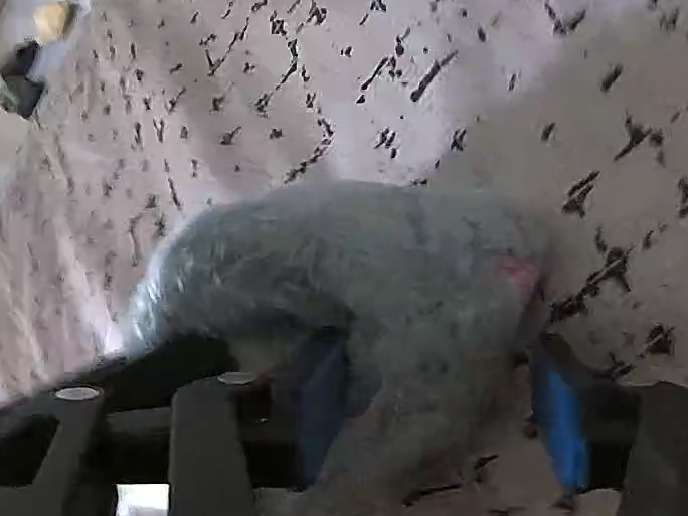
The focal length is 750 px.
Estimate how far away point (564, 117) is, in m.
0.18
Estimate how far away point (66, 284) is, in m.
0.39
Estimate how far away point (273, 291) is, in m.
0.14
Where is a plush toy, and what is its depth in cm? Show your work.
Pixel: (426, 277)
Endpoints: (257, 198), (478, 431)
Span in the image = √((478 − 257)² + (431 − 198)²) = 321 px
Physical span ≈ 6.7 cm
Distance from the camera = focal length × physical span ÷ span in the image = 750 × 6.7 ÷ 321 = 15.7 cm
